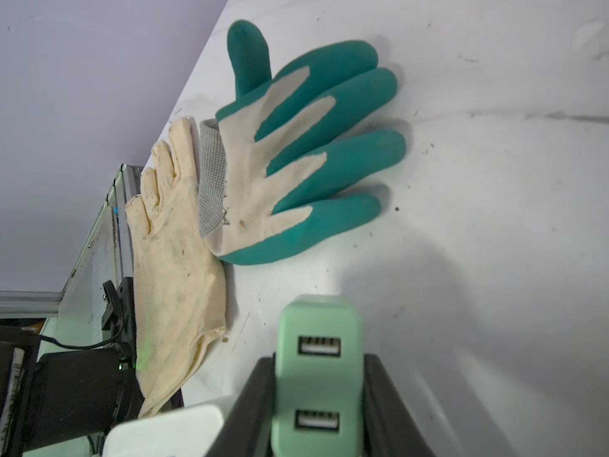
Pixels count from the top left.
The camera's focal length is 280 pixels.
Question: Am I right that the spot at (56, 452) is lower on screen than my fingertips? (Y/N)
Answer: Y.

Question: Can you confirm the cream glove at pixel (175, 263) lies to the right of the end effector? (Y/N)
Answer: N.

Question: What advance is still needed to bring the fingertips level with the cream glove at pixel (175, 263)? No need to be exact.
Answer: 14 centimeters.

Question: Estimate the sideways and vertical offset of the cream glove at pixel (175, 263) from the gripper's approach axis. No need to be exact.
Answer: Left 12 centimeters and down 6 centimeters.

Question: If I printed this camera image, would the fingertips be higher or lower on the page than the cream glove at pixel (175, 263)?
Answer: Lower.

